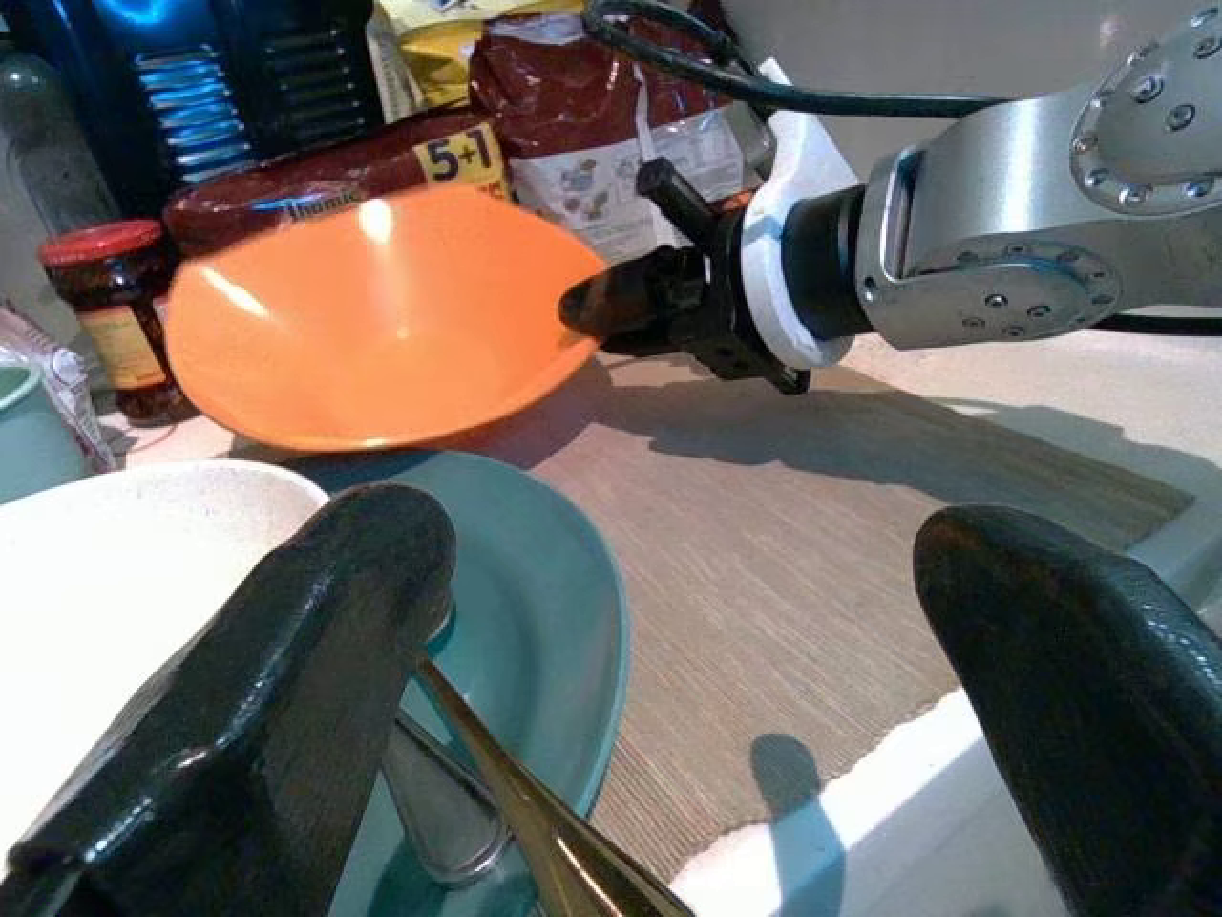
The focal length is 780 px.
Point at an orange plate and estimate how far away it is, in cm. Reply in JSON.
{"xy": [384, 323], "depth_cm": 40.8}
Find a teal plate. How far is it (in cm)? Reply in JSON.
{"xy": [531, 650], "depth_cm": 20.6}
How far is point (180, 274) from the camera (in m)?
0.369
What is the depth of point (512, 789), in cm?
15.3
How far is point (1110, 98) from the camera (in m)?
0.178
